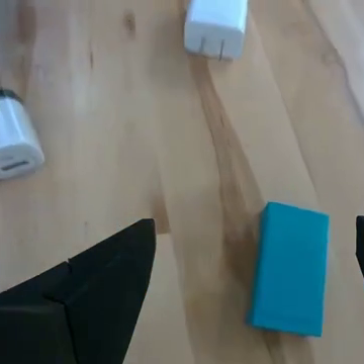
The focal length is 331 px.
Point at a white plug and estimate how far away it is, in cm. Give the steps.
Position in the image: (215, 25)
Opposite edges: (184, 30), (245, 30)
Span in pixels = 245 - 184 = 61 px
Actual span ≈ 3.9 cm
Distance = focal length · actual span / span in pixels = 331 · 3.9 / 61 = 21.2 cm
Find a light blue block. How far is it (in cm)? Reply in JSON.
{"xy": [291, 267], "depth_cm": 17.2}
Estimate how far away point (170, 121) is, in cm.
21.0
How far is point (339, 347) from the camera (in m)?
0.18
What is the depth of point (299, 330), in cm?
16.0
